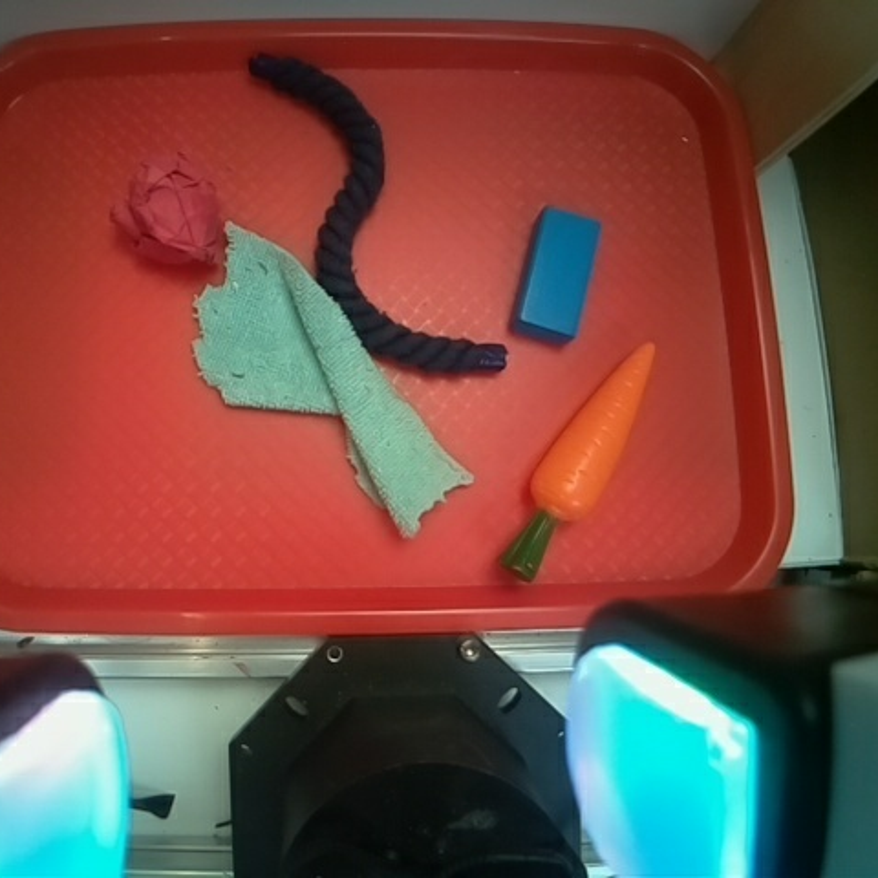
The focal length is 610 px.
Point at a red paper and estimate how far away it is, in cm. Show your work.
Pixel: (171, 207)
Edge pixels: (136, 177), (217, 264)
Apparent size = sqrt((217 - 136)**2 + (264 - 177)**2) = 119 px
Physical size ~ 5.0 cm
Depth = focal length * physical size / apparent size = 610 * 5.0 / 119 = 25.6 cm
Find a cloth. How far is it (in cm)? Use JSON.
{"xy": [321, 377], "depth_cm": 27.8}
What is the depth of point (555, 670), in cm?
27.7
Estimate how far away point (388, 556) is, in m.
0.276
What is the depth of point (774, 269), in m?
0.301
